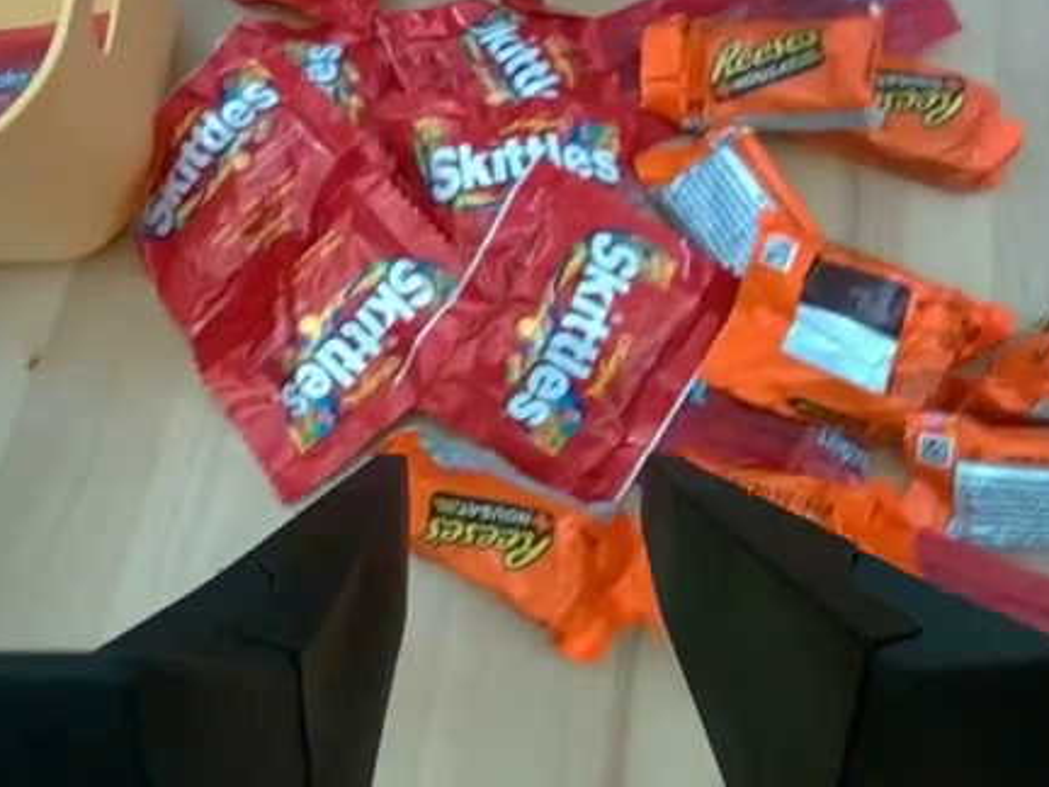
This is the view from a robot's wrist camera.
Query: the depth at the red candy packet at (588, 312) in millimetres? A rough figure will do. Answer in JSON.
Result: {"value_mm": 213}
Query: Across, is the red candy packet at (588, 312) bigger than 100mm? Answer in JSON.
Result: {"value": false}
